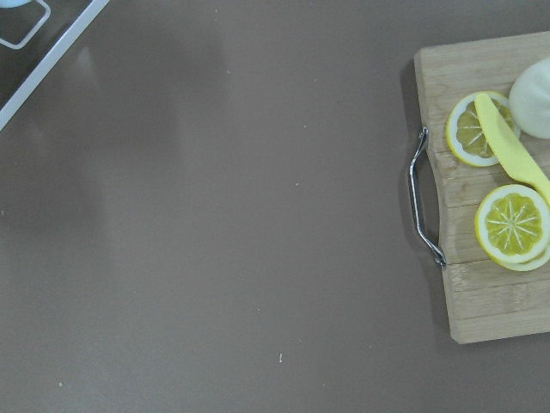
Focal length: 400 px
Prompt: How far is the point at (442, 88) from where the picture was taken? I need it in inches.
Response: 12.5 inches.

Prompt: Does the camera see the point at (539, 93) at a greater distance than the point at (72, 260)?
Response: No.

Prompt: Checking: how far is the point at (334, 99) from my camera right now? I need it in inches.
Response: 13.2 inches.

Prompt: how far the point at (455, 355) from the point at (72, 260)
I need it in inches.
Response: 13.1 inches.

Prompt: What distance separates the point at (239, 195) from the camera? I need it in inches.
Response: 13.3 inches.

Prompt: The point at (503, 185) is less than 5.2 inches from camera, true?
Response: No.

